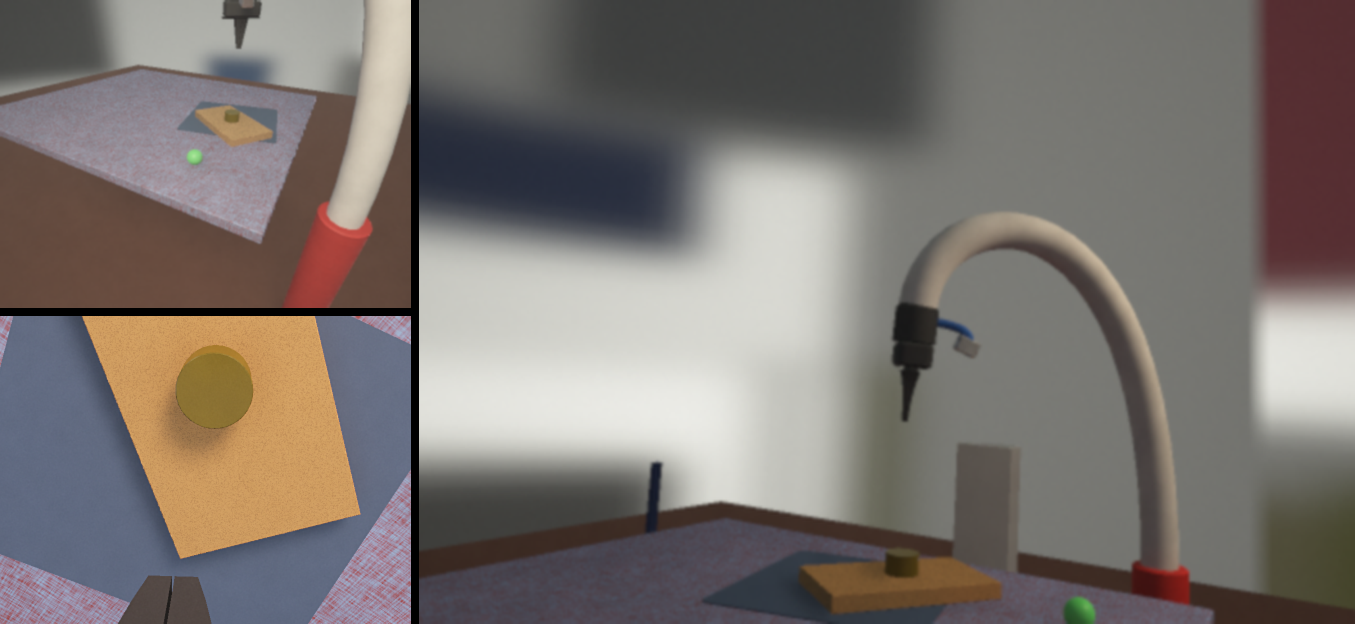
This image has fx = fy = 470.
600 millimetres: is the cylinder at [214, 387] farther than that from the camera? Nope
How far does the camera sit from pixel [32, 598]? Roughly 448 millimetres
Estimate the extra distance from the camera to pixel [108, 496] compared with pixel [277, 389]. Roughly 69 millimetres
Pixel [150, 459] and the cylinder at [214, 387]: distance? Roughly 86 millimetres
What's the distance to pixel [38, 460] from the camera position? Roughly 387 millimetres
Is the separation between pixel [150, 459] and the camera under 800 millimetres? Yep
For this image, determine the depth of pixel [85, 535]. Roughly 414 millimetres
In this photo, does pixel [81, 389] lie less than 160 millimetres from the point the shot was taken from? Nope
